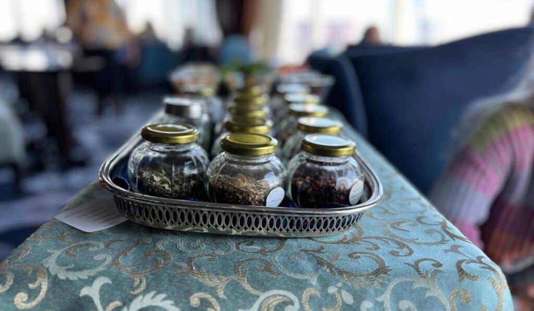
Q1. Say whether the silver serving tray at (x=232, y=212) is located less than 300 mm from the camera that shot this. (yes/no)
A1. No

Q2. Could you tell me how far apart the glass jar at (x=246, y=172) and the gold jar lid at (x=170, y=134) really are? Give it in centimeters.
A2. Approx. 9.3 cm

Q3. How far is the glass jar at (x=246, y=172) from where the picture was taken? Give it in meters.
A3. Approx. 0.571 m

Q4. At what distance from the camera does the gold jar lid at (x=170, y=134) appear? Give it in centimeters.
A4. Approx. 58.7 cm

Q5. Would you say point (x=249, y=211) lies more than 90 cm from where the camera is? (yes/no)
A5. No

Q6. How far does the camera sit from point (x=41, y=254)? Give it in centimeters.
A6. Approx. 52.0 cm

